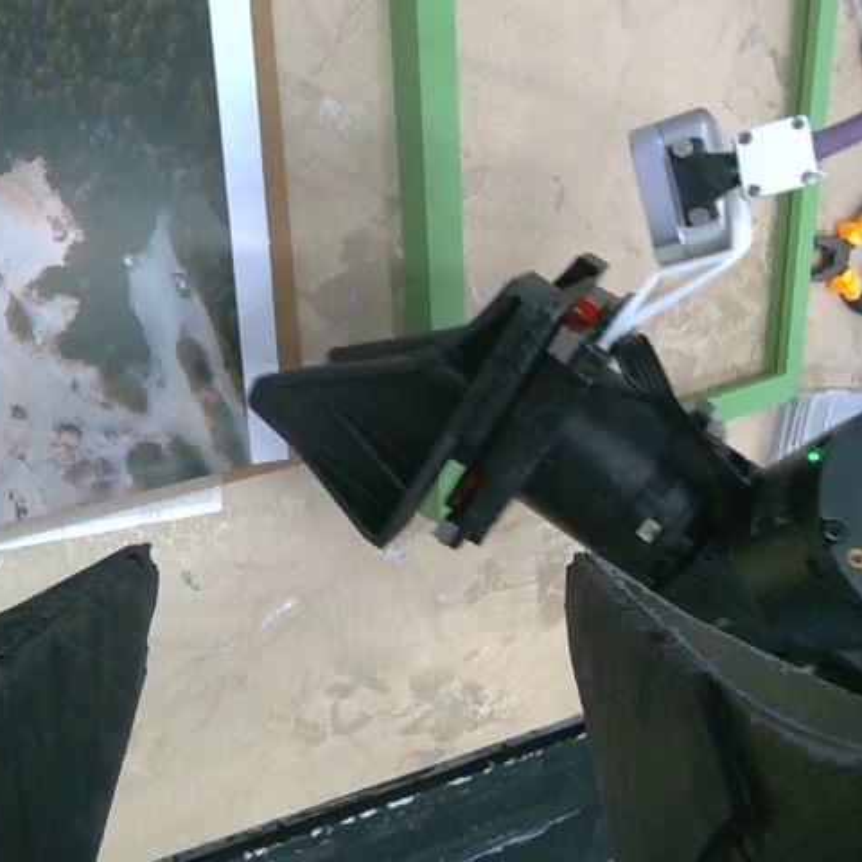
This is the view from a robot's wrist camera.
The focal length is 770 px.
[request] distance gripper fingertips→the green bar at (426,63)?
[reply] approx. 10.0 inches
